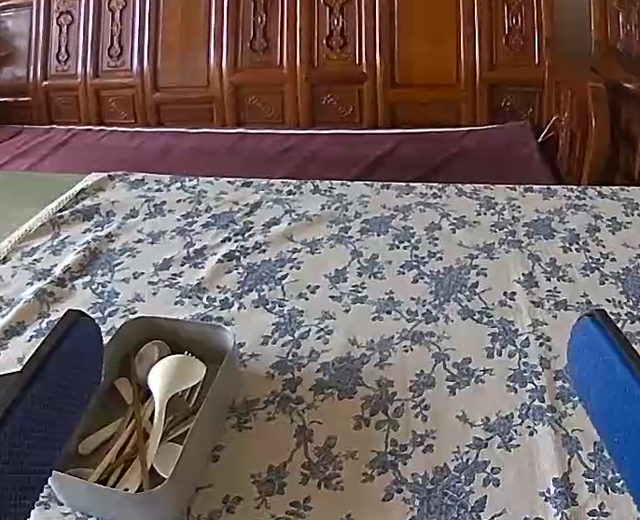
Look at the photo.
**which one closer to camera, point [492, 193] or point [338, 349]?**
Point [338, 349].

**Check whether the distance from the camera to point [322, 112] exceeds 71 cm.**
Yes.

**Which is closer: point [419, 33], point [362, 464]?**
Point [362, 464].

